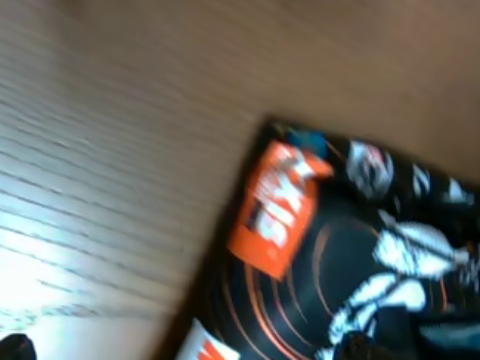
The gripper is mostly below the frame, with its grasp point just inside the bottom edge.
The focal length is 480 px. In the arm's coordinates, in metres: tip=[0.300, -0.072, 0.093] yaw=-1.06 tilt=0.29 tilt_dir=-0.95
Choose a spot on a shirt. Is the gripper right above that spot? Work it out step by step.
Shirt: at (331, 261)
Spot straight below the gripper: (108, 166)
Error right in the image ≈ 0.076 m
Error up in the image ≈ -0.029 m
Image right, in the arm's axes = (cos(yaw), sin(yaw)) = (cos(-1.06), sin(-1.06)) = (0.489, -0.872)
Image up, in the arm's axes = (-sin(yaw), cos(yaw)) = (0.872, 0.489)
Move = error right · image right + error up · image up = 0.076 · (0.489, -0.872) + (-0.029) · (0.872, 0.489) = (0.012, -0.080) m
Goal = tip + move = (0.300, -0.072) + (0.012, -0.080) = (0.312, -0.152) m
Length of the move = √(0.012² + (-0.080)²) = 0.081 m
Lined up (within 0.02 m)? 0.081 ≥ 0.02, so no
